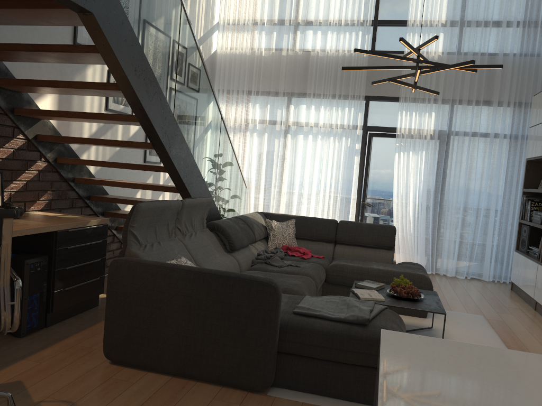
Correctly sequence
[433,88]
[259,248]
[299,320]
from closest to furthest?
[299,320] → [259,248] → [433,88]

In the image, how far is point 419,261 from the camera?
6503 millimetres

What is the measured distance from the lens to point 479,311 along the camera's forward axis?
15.9ft

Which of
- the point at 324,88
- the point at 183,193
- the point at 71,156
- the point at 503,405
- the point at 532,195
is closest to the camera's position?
the point at 503,405

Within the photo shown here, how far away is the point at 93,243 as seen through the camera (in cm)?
373

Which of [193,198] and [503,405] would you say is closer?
[503,405]

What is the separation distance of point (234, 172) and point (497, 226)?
3738 mm

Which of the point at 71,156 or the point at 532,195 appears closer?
the point at 71,156

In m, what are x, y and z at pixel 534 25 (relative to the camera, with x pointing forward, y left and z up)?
(6.26, -3.51, 2.37)

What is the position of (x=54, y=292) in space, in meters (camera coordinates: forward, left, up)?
(3.33, 1.54, -0.63)

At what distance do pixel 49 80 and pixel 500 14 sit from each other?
5.83 m

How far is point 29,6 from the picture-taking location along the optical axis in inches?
103

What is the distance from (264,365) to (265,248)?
7.94 feet

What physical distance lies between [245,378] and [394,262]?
4.87 m

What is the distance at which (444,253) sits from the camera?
6544mm

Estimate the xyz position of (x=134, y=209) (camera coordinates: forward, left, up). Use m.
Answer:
(2.87, 0.84, -0.04)

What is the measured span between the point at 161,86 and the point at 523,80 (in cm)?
518

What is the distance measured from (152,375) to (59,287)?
1.12 m

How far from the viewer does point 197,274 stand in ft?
8.75

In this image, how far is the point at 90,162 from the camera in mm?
4001

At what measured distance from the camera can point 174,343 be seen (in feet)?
8.87

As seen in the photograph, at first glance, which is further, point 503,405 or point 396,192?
point 396,192

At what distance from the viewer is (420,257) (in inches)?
256
